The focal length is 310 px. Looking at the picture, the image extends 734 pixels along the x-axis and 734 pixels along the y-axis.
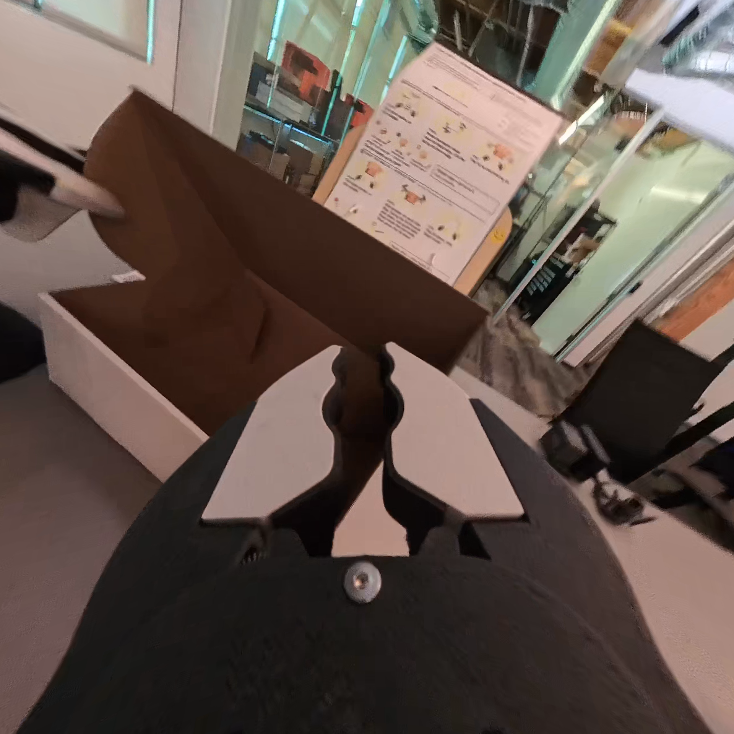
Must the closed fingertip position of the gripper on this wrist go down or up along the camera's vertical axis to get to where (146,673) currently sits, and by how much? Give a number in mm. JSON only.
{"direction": "down", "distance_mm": 49}

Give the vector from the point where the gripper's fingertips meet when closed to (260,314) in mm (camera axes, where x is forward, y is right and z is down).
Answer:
(271, -143, -63)

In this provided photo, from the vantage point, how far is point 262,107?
322.9 centimetres

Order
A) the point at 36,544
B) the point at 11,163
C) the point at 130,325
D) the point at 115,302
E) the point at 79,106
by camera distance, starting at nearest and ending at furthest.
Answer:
1. the point at 11,163
2. the point at 36,544
3. the point at 115,302
4. the point at 130,325
5. the point at 79,106

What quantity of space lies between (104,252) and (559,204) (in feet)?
20.254

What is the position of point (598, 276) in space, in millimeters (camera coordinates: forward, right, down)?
(3989, 3003, -1171)

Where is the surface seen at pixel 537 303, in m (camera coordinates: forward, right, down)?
(4.843, 2.678, -1.001)

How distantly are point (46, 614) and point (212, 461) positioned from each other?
0.826 ft

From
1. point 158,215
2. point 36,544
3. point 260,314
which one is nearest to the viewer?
point 36,544

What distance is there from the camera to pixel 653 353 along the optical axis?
103.4cm

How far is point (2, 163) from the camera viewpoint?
177 millimetres

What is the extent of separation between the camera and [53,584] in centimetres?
21.1

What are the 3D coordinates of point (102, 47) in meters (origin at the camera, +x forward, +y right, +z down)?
(2.184, -1.878, -2.263)

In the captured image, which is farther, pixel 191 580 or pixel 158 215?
pixel 158 215

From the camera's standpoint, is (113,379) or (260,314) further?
(260,314)

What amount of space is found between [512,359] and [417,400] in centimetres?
353.0

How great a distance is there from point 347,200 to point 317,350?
31.8 cm

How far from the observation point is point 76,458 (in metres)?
0.271

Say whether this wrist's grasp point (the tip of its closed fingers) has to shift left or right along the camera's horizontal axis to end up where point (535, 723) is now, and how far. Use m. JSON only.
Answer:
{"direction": "right", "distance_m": 0.021}

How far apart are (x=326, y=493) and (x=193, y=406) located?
34.0 cm

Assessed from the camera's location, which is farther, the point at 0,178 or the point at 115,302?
the point at 115,302

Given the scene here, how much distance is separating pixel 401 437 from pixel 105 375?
10.84 inches

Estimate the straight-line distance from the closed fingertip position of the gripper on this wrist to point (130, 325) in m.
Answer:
0.323

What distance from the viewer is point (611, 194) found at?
4.363 metres

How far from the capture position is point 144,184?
0.260m

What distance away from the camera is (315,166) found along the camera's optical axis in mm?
4135

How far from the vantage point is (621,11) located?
9.324 feet
